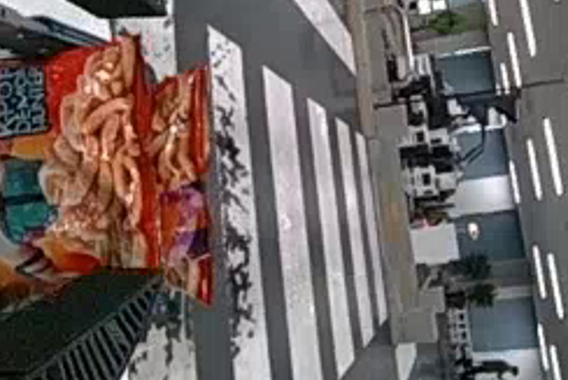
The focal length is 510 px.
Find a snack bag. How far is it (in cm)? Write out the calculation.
Pixel: (180, 145)
Opposite edges: (177, 76), (182, 290)
Size in pixels = sqrt((182 - 177)^2 + (290 - 76)^2) = 214 px
True size ≈ 15.8 cm
Depth = focal length * true size / size in pixels = 510 * 15.8 / 214 = 37.7 cm
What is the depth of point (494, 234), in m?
13.427
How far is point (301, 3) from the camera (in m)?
4.443
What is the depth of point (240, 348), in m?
2.406
